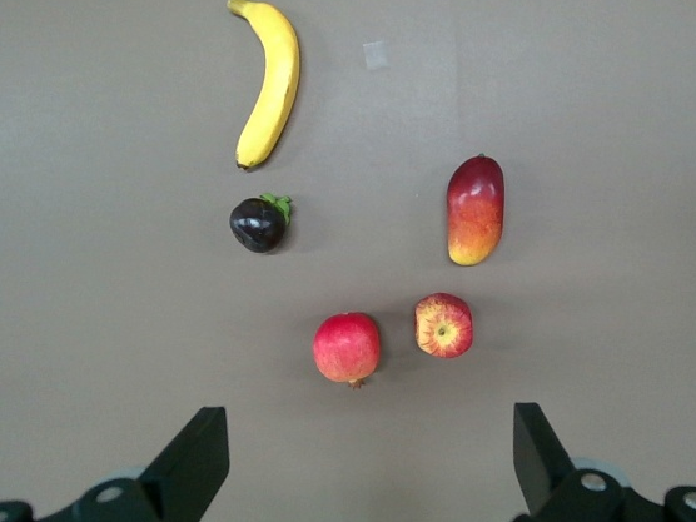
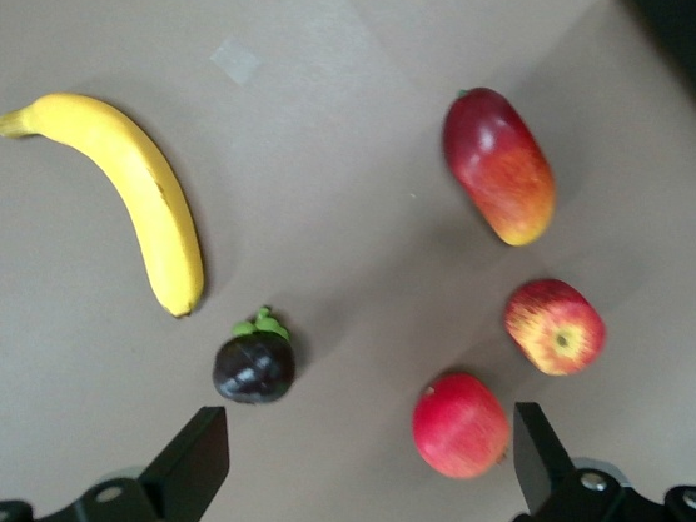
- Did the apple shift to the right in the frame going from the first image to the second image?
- yes
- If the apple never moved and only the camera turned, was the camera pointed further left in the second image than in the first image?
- yes
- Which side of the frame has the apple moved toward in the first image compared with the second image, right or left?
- left
